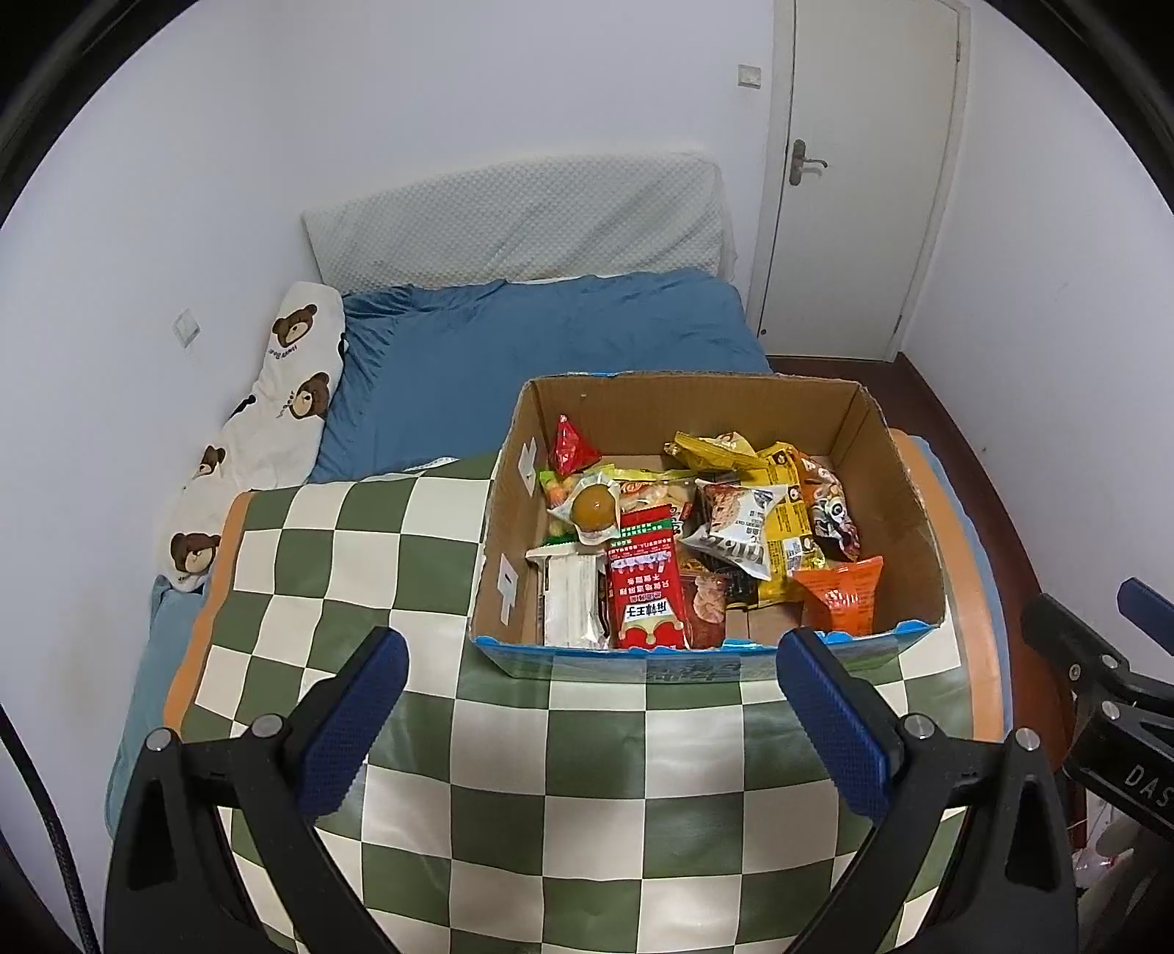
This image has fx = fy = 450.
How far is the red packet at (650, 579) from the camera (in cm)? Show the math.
True span ≈ 5.7 cm
Edge pixels: (608, 584), (679, 576)
Span in the image = √((679 − 608)² + (584 − 576)²) = 71 px
Depth = focal length × true span ÷ span in the image = 450 × 5.7 ÷ 71 = 36.1 cm
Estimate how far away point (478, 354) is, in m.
1.176
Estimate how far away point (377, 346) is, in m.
1.232
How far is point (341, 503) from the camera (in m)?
0.422
